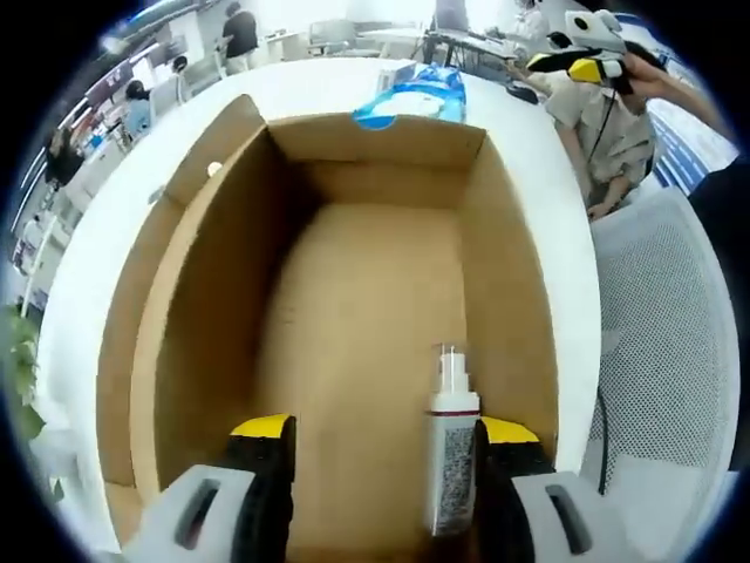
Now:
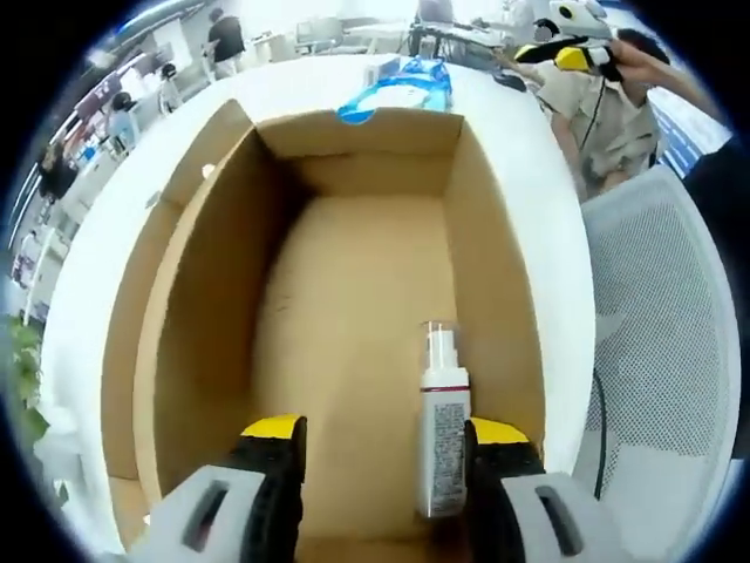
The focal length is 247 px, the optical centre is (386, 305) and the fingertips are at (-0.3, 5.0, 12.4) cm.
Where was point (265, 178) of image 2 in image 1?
[275, 181]
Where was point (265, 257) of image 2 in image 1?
[272, 261]
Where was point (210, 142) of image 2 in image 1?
[218, 139]
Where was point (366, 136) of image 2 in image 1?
[382, 143]
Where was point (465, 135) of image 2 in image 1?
[486, 149]
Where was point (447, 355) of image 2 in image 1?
[458, 379]
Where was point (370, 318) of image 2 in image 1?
[380, 330]
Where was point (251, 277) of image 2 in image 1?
[257, 280]
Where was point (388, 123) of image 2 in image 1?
[410, 132]
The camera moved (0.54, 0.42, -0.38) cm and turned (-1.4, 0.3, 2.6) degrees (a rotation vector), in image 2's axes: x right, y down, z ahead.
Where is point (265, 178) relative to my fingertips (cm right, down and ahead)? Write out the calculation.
In image 1: (275, 181)
Lens distortion: too large to triangulate
Depth by eye ≈ 15.7 cm
Right of the camera ≈ -9.4 cm
Down from the camera ≈ -9.8 cm
Offset = (right, down, depth) − fingertips = (-9.4, -9.8, 15.7) − (-0.3, 5.0, 12.4) = (-9.1, -14.8, 3.3) cm
Would the fingertips close on that exact spot? no
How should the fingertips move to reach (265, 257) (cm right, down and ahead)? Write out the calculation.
In image 1: (272, 261)
Lens distortion: small
Without the rotation = (272, 261) rotated by (1.4, -0.3, -2.6) degrees = (268, 260)
Disparity in x = 268 − 265 = 3 px, too small to triangulate
Depth by eye ≈ 17.5 cm
Right of the camera ≈ -9.5 cm
Down from the camera ≈ -3.8 cm
Offset = (right, down, depth) − fingertips = (-9.5, -3.8, 17.5) − (-0.3, 5.0, 12.4) = (-9.2, -8.8, 5.1) cm
Would the fingertips close on that exact spot? no
